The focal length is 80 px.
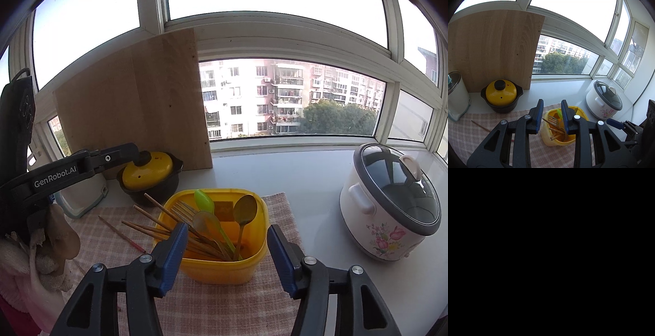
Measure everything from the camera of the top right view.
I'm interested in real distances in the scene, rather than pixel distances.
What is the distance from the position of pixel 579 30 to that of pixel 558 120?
51.0 centimetres

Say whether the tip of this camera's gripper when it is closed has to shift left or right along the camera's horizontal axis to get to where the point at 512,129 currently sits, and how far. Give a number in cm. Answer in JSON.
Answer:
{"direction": "left", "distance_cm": 4.0}

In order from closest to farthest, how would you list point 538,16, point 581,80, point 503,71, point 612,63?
point 538,16 → point 503,71 → point 581,80 → point 612,63

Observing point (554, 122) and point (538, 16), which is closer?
point (554, 122)

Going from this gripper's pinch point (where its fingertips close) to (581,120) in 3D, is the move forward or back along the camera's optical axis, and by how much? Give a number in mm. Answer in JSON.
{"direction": "back", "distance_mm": 60}

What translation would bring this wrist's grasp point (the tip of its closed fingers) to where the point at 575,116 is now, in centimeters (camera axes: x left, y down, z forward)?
(-2.6, 0.2, -5.2)

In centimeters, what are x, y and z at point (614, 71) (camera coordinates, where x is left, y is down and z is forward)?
(-122.8, -19.3, 121.8)

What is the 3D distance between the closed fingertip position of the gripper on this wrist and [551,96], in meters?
0.359

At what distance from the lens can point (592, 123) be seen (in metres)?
0.068

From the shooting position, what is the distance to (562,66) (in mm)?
656

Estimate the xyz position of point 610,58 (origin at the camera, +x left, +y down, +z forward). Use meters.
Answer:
(-0.824, -0.325, 0.859)

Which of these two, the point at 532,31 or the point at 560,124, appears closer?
the point at 560,124

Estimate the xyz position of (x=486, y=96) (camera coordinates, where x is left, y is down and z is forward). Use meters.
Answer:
(0.267, 0.061, 0.240)

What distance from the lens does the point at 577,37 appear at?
0.443m

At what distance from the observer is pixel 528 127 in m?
0.066

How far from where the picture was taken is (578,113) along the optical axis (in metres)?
0.271

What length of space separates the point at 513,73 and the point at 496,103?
17.9 centimetres

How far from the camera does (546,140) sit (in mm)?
218

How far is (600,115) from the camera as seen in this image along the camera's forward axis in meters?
0.382

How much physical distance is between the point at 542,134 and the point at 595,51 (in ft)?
2.549

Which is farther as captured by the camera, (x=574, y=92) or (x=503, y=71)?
(x=574, y=92)

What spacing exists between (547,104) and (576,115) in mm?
361

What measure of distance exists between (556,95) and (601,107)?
11.33 inches

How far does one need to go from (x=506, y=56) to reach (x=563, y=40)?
15.20 inches

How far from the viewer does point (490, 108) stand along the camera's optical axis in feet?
0.913

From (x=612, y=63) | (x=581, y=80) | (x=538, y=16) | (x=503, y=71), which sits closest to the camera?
(x=538, y=16)

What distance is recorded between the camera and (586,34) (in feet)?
1.472
